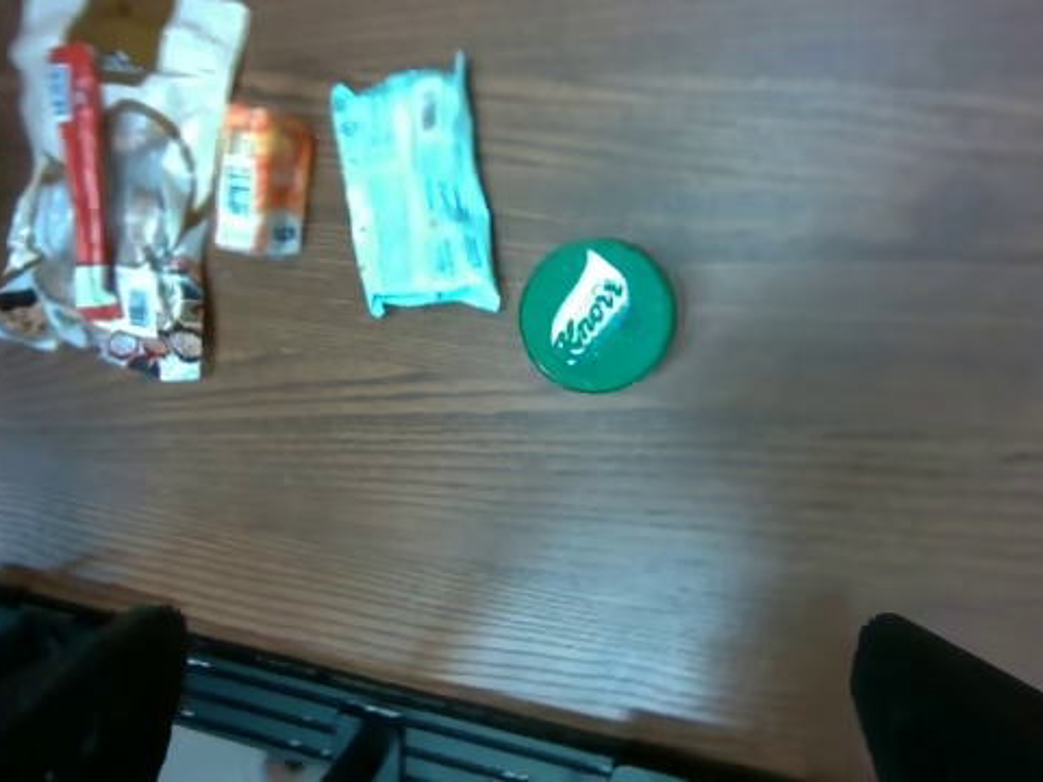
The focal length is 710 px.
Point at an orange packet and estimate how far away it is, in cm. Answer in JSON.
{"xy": [270, 140], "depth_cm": 36.0}
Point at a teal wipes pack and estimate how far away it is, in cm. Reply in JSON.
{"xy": [405, 129], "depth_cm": 36.5}
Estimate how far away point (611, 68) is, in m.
0.351
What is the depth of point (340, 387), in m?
0.425
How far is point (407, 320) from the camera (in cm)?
40.5
